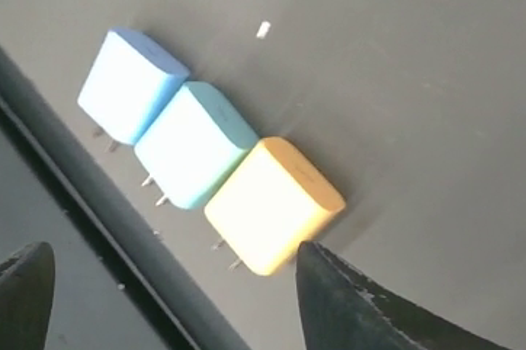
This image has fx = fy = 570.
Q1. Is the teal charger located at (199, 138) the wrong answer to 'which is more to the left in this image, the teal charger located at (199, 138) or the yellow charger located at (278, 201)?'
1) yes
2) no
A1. 2)

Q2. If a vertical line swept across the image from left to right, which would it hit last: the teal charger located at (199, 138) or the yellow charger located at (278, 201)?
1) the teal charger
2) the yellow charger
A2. 2)

